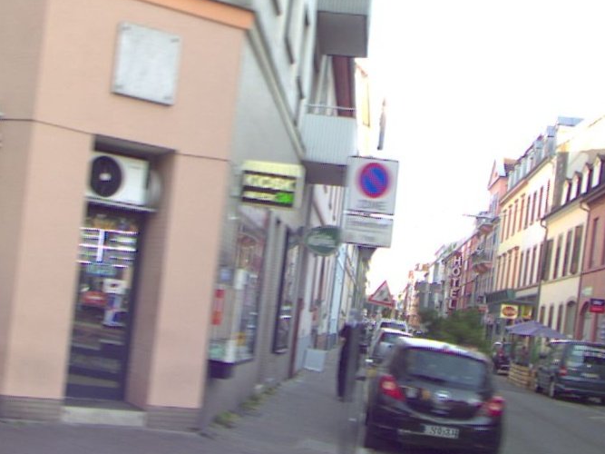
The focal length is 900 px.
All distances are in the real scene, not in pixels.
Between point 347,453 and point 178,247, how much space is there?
302 cm

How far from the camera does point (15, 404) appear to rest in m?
8.68

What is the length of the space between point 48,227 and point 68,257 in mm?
356

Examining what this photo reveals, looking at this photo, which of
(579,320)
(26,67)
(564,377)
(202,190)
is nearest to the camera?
(26,67)

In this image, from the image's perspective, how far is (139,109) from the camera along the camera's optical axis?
370 inches

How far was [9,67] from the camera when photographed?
9.20 meters

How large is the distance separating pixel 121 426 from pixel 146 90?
339 cm

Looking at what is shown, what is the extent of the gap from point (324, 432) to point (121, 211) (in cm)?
403

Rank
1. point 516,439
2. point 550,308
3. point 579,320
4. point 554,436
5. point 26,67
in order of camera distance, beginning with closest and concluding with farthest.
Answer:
point 26,67 < point 516,439 < point 554,436 < point 579,320 < point 550,308

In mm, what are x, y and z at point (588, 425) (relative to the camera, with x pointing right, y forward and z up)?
(6245, 19749, -4218)

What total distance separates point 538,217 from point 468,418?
5012 centimetres

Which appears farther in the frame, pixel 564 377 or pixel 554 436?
pixel 564 377

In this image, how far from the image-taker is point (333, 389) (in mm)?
19716

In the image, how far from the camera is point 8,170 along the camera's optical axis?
8969 millimetres

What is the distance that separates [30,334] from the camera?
8.82 m

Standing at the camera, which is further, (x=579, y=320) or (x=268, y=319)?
(x=579, y=320)

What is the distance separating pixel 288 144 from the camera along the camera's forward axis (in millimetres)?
15200

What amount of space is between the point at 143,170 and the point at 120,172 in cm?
27

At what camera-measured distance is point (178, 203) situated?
31.5 feet

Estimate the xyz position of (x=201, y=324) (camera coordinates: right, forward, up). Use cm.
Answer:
(-111, 974, -103)

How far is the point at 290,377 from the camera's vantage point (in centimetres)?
2038

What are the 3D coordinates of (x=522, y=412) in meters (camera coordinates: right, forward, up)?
(5.08, 20.87, -4.18)

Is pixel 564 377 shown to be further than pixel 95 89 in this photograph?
Yes
